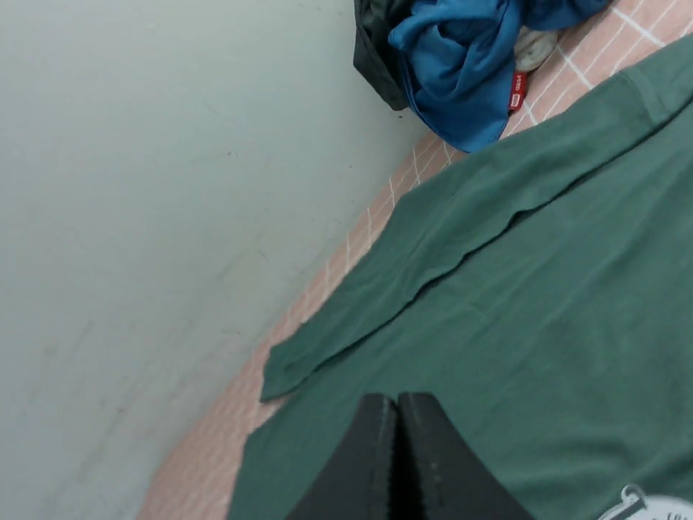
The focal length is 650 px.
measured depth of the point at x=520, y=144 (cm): 49.6
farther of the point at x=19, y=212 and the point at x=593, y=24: point at x=19, y=212
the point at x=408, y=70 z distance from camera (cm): 59.0
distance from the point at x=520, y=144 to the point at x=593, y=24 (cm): 11.4
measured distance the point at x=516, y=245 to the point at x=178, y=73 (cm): 46.9
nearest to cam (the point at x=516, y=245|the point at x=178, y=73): point at x=516, y=245
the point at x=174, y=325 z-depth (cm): 94.8
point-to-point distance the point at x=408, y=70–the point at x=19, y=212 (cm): 53.8
